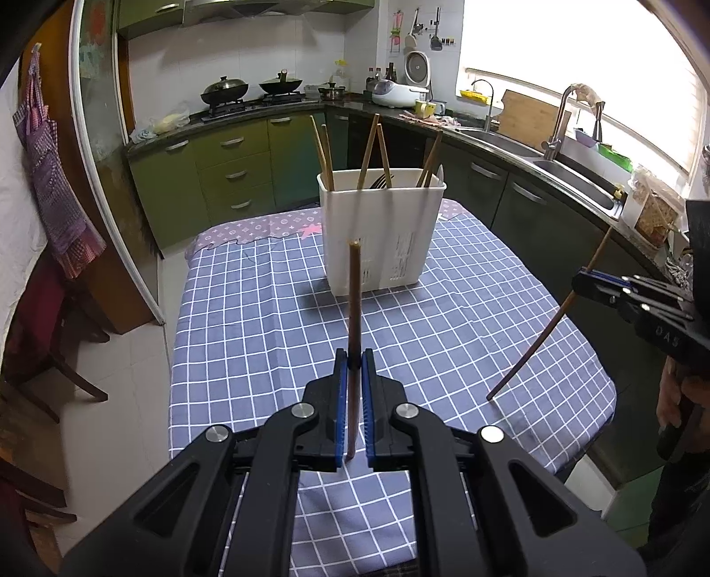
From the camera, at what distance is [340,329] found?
0.339m

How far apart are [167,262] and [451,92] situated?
6.967ft

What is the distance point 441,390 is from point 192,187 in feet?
5.570

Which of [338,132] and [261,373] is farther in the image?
[338,132]

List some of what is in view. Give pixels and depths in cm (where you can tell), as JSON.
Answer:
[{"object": "white utensil holder", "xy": [382, 231], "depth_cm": 31.2}, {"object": "chair", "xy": [40, 337]}, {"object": "table", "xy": [249, 337], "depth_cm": 32.4}, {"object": "sink", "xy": [571, 176], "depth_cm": 77.6}, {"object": "brown chopstick", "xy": [354, 302]}]

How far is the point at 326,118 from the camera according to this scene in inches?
60.32

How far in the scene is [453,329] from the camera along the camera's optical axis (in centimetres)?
34.3

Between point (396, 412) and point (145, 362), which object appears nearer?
point (396, 412)

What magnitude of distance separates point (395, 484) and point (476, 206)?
989 mm

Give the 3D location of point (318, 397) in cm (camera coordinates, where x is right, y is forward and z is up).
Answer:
(-1.1, 8.4, -3.5)

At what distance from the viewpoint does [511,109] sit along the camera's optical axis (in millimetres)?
1003

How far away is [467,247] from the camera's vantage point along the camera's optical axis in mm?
480

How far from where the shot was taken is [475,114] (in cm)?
120.9

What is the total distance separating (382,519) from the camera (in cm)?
18.3

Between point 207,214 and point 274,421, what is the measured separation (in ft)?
5.995

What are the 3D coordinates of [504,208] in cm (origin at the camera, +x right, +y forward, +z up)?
(53.9, 83.0, 29.3)

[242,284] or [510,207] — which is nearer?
[242,284]

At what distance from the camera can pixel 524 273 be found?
0.432 m
